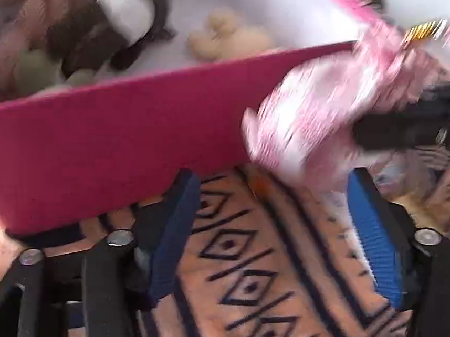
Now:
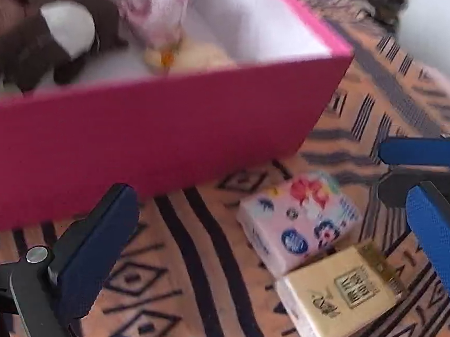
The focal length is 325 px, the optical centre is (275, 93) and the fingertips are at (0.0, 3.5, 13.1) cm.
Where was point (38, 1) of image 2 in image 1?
out of view
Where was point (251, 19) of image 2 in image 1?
[288, 6]
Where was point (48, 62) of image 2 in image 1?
[109, 49]
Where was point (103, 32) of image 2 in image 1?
[156, 19]
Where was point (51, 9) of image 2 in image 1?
out of view
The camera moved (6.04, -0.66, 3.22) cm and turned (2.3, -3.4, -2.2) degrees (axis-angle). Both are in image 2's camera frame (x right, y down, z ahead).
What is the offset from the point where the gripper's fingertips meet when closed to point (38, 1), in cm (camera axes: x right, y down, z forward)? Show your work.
In image 1: out of view, so can't triangulate
Depth by eye ≈ 22.8 cm
Right of the camera ≈ -21.5 cm
Down from the camera ≈ -8.3 cm
From the fingertips = (right, down, depth) - fingertips = (-21.5, -8.3, 22.8) - (0.0, 3.5, 13.1) = (-21.5, -11.8, 9.7) cm
Would the fingertips close on that exact spot? no
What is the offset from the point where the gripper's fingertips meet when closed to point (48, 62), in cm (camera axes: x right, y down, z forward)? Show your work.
In image 1: (109, 49)
Lens distortion: too large to triangulate
Depth by eye ≈ 18.5 cm
Right of the camera ≈ -15.8 cm
Down from the camera ≈ -2.2 cm
From the fingertips = (right, down, depth) - fingertips = (-15.8, -2.2, 18.5) - (0.0, 3.5, 13.1) = (-15.8, -5.7, 5.4) cm
Would the fingertips close on that exact spot? no
